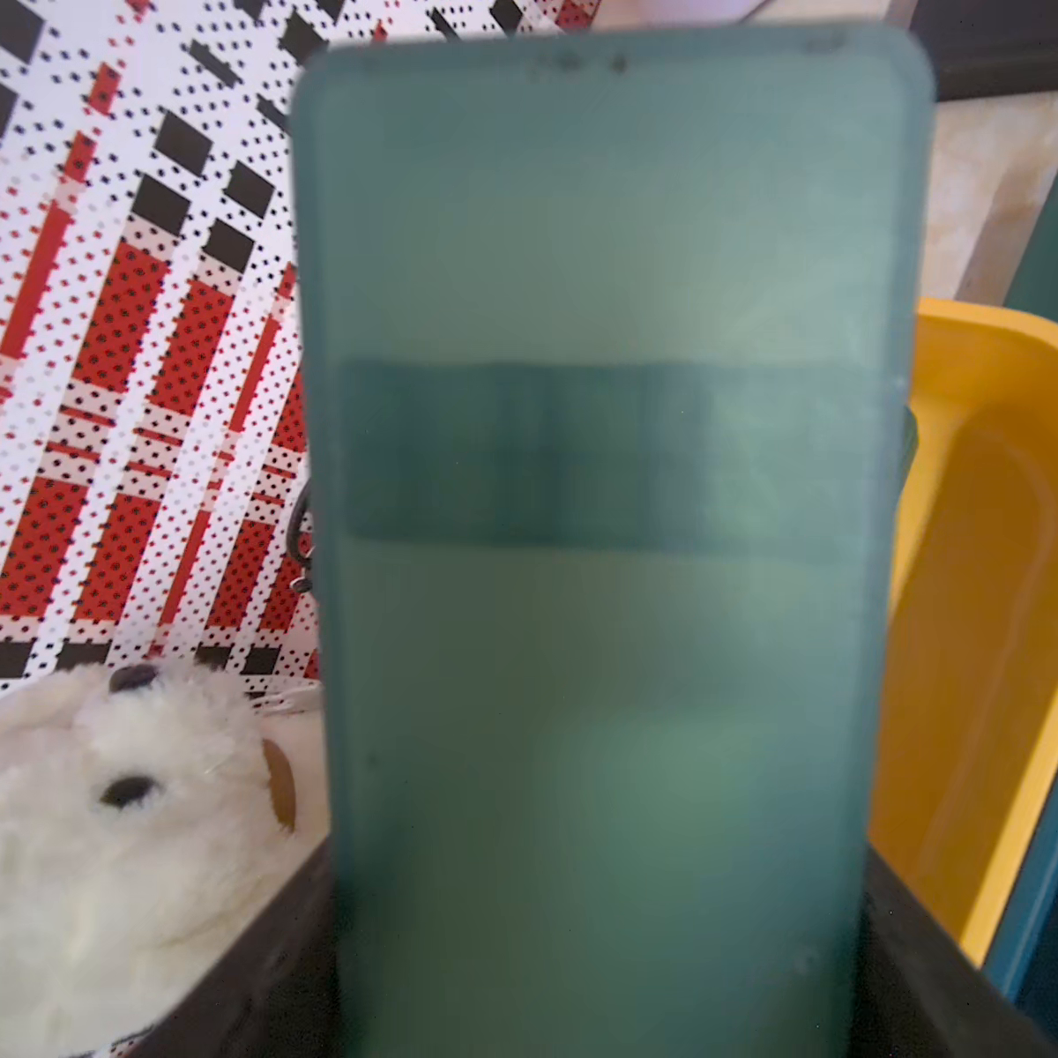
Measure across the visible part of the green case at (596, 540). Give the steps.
Actual size ≈ 6.8 cm
Opposite edges: (316, 540), (892, 540)
Size in pixels = 892 - 316 = 576 px
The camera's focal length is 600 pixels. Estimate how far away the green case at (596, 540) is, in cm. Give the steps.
Depth = focal length × actual size / size in pixels = 600 × 6.8 / 576 = 7.1 cm
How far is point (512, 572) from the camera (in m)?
0.072
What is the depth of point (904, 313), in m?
0.065
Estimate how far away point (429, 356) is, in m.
0.067
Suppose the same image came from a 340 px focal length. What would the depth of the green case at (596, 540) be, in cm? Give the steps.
Depth = focal length × actual size / size in pixels = 340 × 6.8 / 576 = 4.0 cm
